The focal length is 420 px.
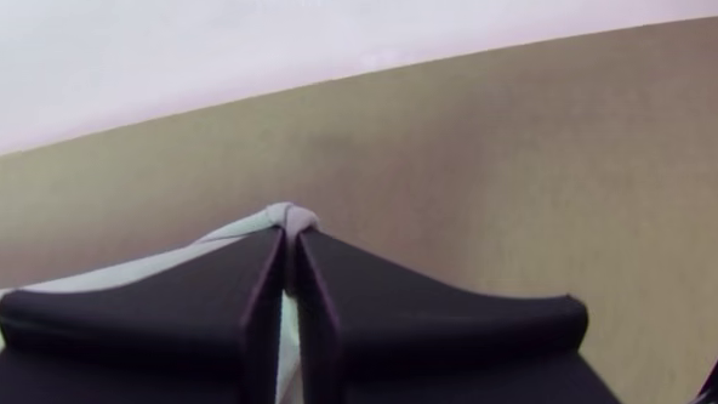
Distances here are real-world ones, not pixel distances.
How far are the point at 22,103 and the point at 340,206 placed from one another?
0.800 feet

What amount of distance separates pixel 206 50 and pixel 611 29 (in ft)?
0.788

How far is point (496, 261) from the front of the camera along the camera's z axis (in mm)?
169

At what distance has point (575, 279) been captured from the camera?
0.160 m

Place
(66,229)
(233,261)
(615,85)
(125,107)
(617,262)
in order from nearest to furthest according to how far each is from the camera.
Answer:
(233,261), (617,262), (615,85), (66,229), (125,107)

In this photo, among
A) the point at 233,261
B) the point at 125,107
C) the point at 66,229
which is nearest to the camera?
the point at 233,261

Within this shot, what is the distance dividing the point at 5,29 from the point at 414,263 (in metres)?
0.261

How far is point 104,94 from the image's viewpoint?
0.755 ft

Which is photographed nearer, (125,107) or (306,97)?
(306,97)

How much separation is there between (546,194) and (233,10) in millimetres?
179

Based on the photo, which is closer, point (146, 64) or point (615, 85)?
point (615, 85)

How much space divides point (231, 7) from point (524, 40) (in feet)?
0.561

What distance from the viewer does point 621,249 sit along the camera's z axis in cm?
15.9

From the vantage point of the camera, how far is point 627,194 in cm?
16.6

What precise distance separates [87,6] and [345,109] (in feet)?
0.498

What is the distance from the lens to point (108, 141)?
226 millimetres

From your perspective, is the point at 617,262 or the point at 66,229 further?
the point at 66,229

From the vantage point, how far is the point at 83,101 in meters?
0.232

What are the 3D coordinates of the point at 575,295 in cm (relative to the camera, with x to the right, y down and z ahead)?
(9.2, 4.3, 15.7)

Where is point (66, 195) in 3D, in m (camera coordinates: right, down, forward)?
(-0.183, 0.003, 0.217)

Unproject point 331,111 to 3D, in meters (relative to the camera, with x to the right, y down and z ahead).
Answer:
(-0.014, -0.046, 0.208)

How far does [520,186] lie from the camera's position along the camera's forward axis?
178 millimetres

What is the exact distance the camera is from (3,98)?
0.214 m
